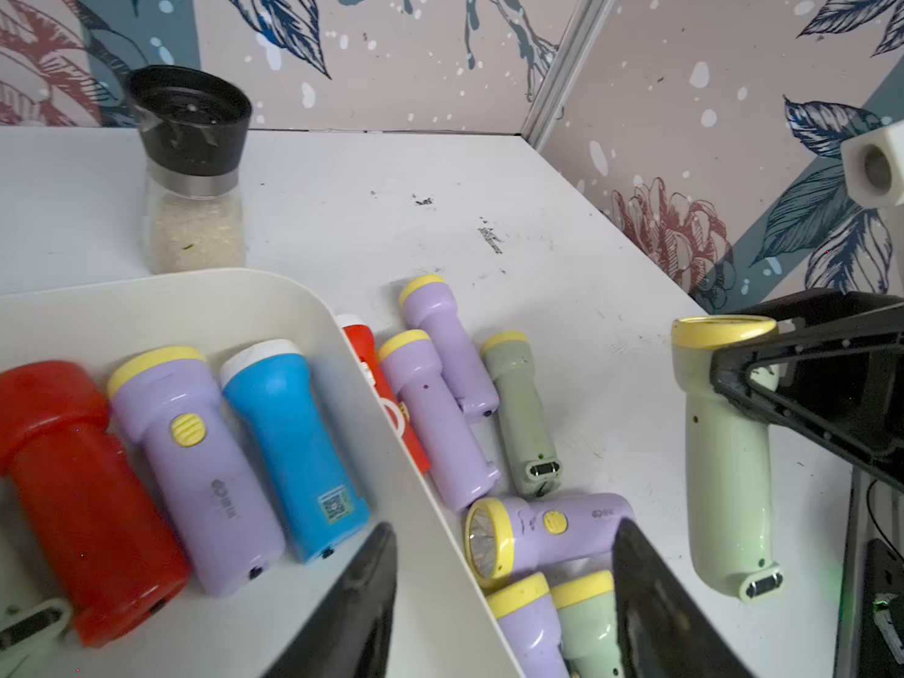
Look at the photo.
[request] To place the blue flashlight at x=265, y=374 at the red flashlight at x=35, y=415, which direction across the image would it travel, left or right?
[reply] left
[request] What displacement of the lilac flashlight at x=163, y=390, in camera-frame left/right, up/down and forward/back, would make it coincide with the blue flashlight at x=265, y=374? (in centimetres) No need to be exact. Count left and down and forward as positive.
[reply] (-4, 0, 3)
